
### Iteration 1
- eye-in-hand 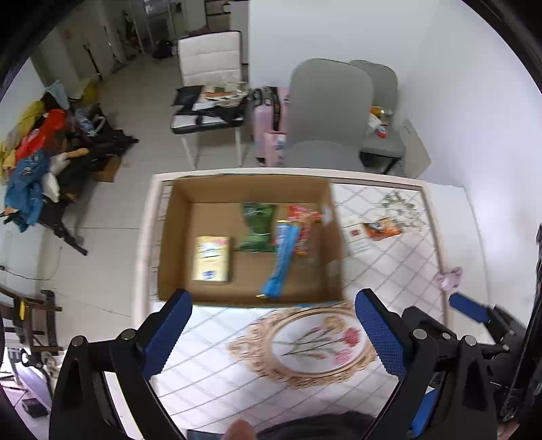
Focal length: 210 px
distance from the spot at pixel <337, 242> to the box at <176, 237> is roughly 332 mm

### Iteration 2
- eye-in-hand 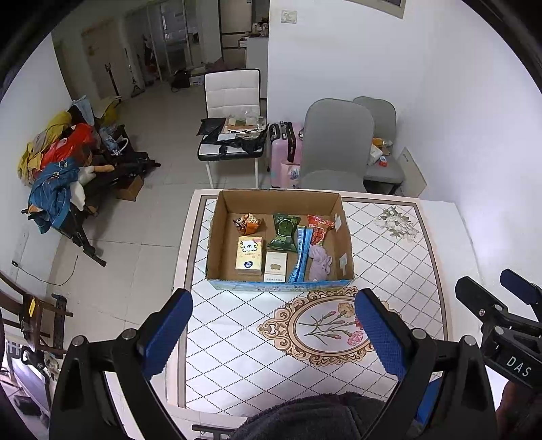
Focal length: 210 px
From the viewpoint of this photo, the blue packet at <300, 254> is 532 mm away.
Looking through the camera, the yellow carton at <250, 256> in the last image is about 518 mm away.
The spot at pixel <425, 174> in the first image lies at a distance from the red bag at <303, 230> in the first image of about 944 mm.
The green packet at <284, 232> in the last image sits 559 mm from the camera.
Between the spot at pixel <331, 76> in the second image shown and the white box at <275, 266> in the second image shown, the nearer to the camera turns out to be the white box at <275, 266> in the second image shown.
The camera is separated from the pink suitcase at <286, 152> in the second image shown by 1243 mm.
